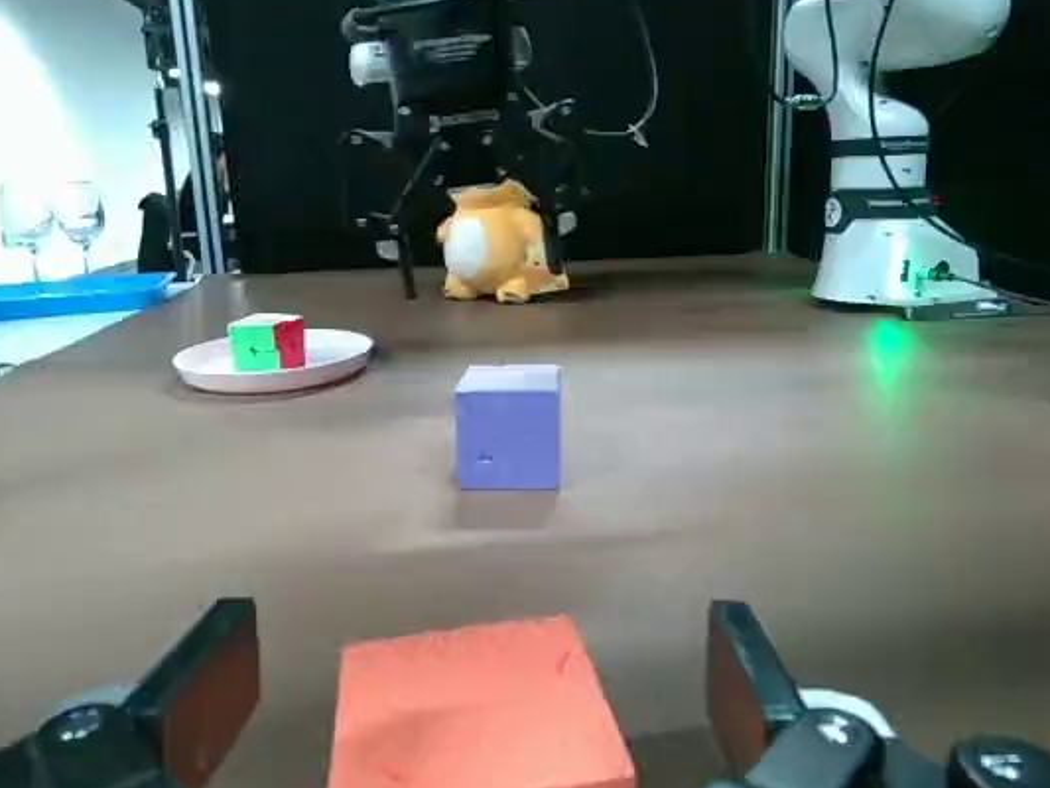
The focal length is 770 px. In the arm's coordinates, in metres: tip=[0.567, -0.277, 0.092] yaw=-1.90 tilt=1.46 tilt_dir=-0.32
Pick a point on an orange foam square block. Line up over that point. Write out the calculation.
Orange foam square block: at (481, 725)
Where the gripper would land: (495, 740)
Error right in the image ≈ -0.004 m
Error up in the image ≈ 0.005 m
Image right, in the arm's axes = (cos(yaw), sin(yaw)) = (cos(-1.90), sin(-1.90)) = (-0.323, -0.946)
Image up, in the arm's axes = (-sin(yaw), cos(yaw)) = (0.946, -0.323)
Move = error right · image right + error up · image up = -0.004 · (-0.323, -0.946) + 0.005 · (0.946, -0.323) = (0.006, 0.002) m
Target = tip + move = (0.567, -0.277) + (0.006, 0.002) = (0.573, -0.275) m
Length of the move = √(0.006² + 0.002²) = 0.006 m
Lined up before moving (within 0.02 m)? 0.006 < 0.02, so yes
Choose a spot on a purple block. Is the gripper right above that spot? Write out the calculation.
Purple block: at (505, 402)
Where the gripper would land: (495, 740)
Error right in the image ≈ -0.011 m
Error up in the image ≈ 0.274 m
Image right, in the arm's axes = (cos(yaw), sin(yaw)) = (cos(-1.90), sin(-1.90)) = (-0.323, -0.946)
Image up, in the arm's axes = (-sin(yaw), cos(yaw)) = (0.946, -0.323)
Move = error right · image right + error up · image up = -0.011 · (-0.323, -0.946) + 0.274 · (0.946, -0.323) = (0.263, -0.078) m
Target = tip + move = (0.567, -0.277) + (0.263, -0.078) = (0.830, -0.355) m
Length of the move = √(0.263² + (-0.078)²) = 0.274 m
Lined up (within 0.02 m)? 0.274 ≥ 0.02, so no
